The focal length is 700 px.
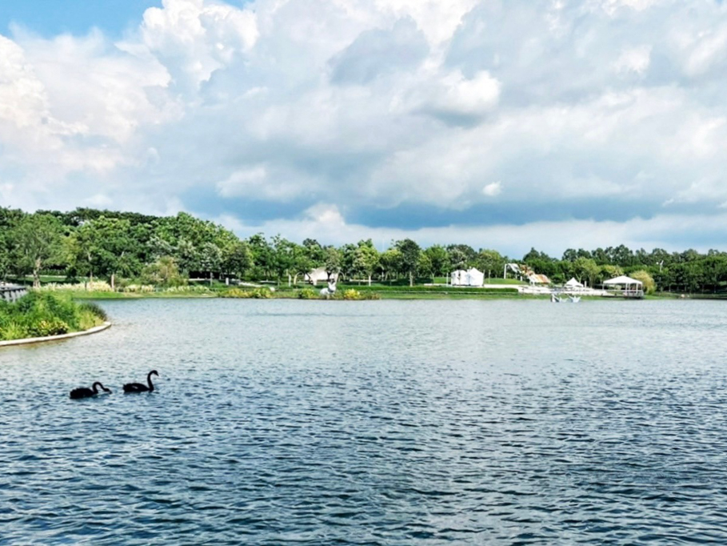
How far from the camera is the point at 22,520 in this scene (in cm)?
1299

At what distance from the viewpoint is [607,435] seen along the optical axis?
20.6 m

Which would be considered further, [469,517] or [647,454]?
[647,454]

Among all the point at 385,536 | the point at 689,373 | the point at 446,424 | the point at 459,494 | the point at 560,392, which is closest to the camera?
the point at 385,536

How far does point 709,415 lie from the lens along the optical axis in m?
23.7

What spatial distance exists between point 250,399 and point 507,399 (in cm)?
955

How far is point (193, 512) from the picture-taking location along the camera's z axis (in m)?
13.6

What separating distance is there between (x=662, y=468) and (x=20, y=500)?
1452cm

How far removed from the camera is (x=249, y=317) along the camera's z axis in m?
76.5

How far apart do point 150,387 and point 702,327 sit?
61307 mm

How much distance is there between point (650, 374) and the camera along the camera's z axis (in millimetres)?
34522

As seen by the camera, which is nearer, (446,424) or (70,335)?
(446,424)

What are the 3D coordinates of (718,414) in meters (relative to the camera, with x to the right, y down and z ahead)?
(12.11, 4.82, 23.85)

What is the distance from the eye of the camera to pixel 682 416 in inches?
926

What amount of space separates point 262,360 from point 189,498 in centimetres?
2312

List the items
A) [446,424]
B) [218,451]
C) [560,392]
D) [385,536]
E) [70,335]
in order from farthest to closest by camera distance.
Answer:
1. [70,335]
2. [560,392]
3. [446,424]
4. [218,451]
5. [385,536]

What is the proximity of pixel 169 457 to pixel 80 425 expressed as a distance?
485 cm

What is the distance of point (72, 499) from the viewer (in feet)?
46.7

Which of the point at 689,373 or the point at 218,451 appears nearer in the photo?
the point at 218,451

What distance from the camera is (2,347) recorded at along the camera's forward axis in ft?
126

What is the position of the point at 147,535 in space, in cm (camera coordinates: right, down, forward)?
(-383, 465, 1241)

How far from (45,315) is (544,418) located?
35761 millimetres

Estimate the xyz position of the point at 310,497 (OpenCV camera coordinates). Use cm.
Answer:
(-110, 469, 1462)
